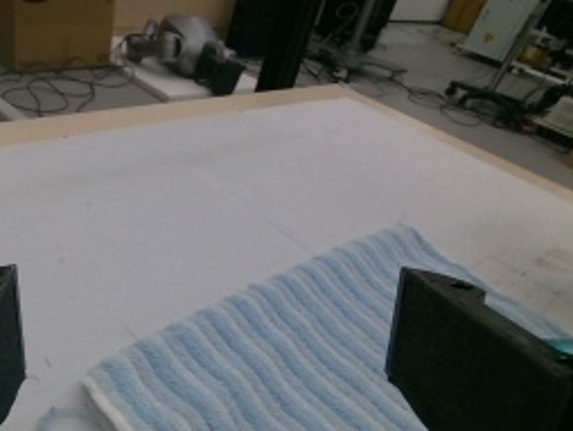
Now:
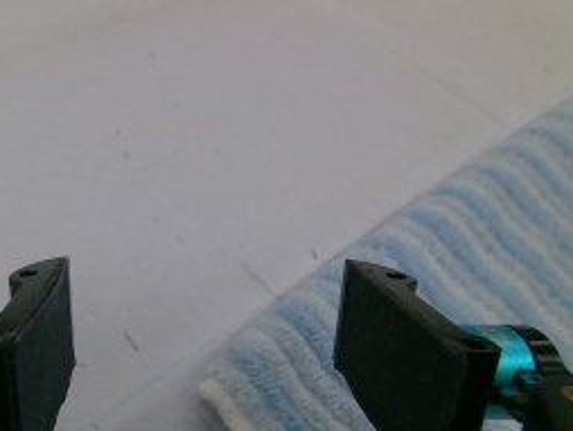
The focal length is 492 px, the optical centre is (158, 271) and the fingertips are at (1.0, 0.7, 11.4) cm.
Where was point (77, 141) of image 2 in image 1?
[31, 250]
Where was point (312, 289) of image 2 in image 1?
[158, 335]
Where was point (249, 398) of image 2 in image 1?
[109, 388]
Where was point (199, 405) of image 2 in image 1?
[80, 389]
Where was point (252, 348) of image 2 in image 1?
[116, 362]
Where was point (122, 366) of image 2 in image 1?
[39, 375]
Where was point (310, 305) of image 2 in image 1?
[153, 341]
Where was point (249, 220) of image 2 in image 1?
[131, 299]
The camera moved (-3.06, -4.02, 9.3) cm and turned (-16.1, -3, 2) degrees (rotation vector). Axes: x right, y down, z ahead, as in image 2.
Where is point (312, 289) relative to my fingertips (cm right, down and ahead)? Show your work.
Match in image 1: (158, 335)
Lens distortion: small
With the camera's turn undone = (158, 335) rotated by (16.1, 3, -2) degrees = (184, 195)
Disparity in x = 184 - 312 = -128 px
Pixels from centre = 184 - 158 = 26 px
Depth = (focal length * move right - pixels from centre * move ahead) / disparity = (492 * (-3.06) - 26 * 9.3) / (-128) = (-1505.52 - 241.8) / (-128) = -1747.32 / (-128) = 13.7 cm
Right of the camera = (x - centre x) * depth / focal length = (312 - 158) * 13.7 / 492 = 4.3 cm
Down from the camera = (y - centre y) * depth / focal length = (289 - 271) * 13.7 / 492 = 0.5 cm
From the fingertips = (right, down, depth) - fingertips = (4.3, 0.5, 13.7) - (1.0, 0.7, 11.4) = (3.3, -0.2, 2.3) cm
Between the fingers? no
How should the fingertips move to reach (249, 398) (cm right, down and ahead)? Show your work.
Match in image 1: (109, 388)
Lens distortion: small
With the camera's turn undone = (109, 388) rotated by (16.1, 3, -2) degrees = (138, 249)
Disparity in y = 249 - 398 = -149 px
Pixels from centre = 249 - 271 = -22 px
Depth = (focal length * move down - pixels from centre * move ahead) / disparity = (492 * (-4.02) - (-22) * 9.3) / (-149) = (-1977.84 - (-204.6)) / (-149) = -1773.24 / (-149) = 11.9 cm
Right of the camera = (x - centre x) * depth / focal length = (249 - 158) * 11.9 / 492 = 2.2 cm
Down from the camera = (y - centre y) * depth / focal length = (398 - 271) * 11.9 / 492 = 3.1 cm
From the fingertips = (right, down, depth) - fingertips = (2.2, 3.1, 11.9) - (1.0, 0.7, 11.4) = (1.2, 2.4, 0.5) cm
Between the fingers? no
